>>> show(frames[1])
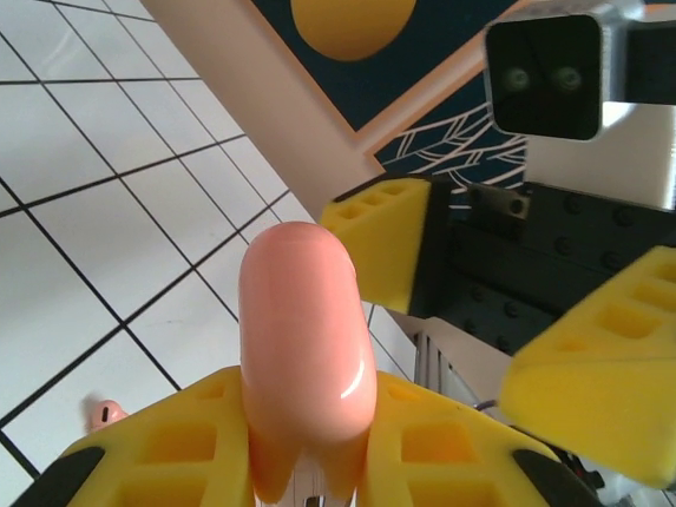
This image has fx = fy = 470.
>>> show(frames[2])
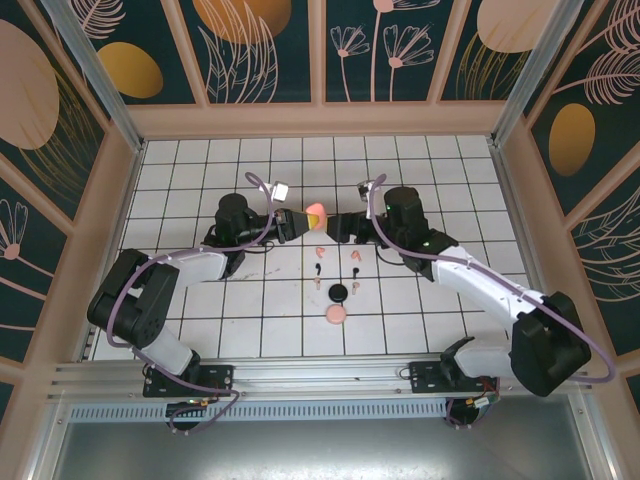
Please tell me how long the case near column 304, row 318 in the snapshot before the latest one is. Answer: Around 3.6cm long.
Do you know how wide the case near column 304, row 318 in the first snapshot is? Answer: 2.1cm, roughly.
